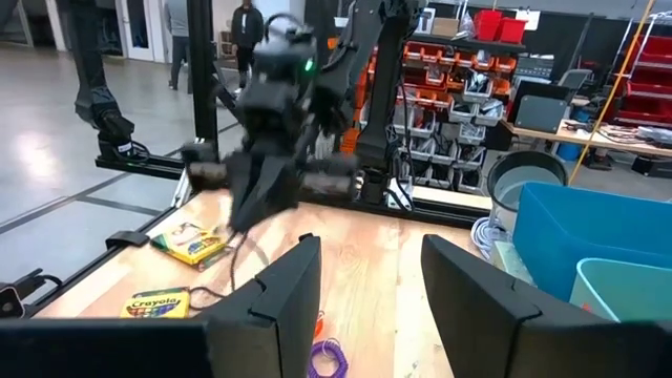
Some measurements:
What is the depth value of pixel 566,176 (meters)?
0.495

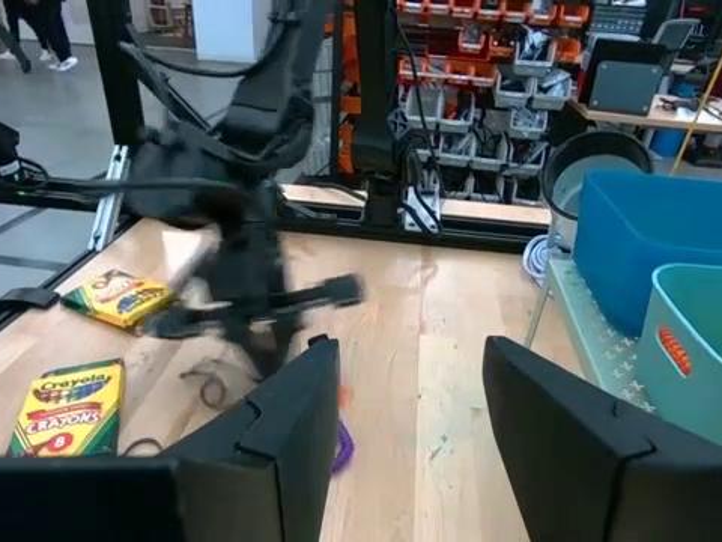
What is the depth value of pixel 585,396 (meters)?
0.075

